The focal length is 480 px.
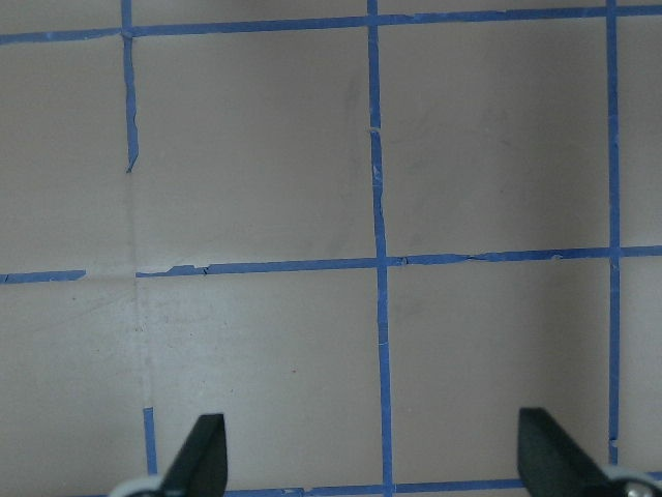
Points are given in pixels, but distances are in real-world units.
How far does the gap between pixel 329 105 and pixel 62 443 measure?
0.446 m

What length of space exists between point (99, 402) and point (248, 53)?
0.388m

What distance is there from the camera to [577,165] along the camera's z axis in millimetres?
480

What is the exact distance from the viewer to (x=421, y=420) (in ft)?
1.629

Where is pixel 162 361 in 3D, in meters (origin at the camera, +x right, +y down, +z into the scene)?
(-0.179, 0.120, 0.493)

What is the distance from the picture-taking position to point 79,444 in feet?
1.634

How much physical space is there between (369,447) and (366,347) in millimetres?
106

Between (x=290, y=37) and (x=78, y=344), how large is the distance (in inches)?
14.88

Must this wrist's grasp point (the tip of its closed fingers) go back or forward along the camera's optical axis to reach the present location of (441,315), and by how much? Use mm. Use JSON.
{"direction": "forward", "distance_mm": 330}

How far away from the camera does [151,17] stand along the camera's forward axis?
0.470 m

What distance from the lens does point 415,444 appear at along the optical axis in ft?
1.634

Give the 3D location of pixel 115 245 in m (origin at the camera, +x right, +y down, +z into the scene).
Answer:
(-0.225, 0.001, 0.485)

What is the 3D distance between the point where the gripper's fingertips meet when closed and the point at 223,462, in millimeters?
48

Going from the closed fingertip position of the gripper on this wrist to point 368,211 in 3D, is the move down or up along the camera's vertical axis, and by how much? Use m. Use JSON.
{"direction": "up", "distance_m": 0.094}

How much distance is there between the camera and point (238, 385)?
0.494m

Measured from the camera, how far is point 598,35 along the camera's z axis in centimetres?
47.1

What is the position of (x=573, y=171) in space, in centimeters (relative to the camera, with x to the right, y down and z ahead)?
(23.8, -7.4, 48.0)

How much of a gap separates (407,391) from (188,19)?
1.424ft

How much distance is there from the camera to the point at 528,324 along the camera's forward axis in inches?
19.29

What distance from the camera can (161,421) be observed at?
19.55 inches

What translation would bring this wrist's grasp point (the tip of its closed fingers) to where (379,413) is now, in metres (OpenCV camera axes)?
(0.033, 0.114, 0.336)

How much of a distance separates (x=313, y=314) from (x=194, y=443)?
365 mm
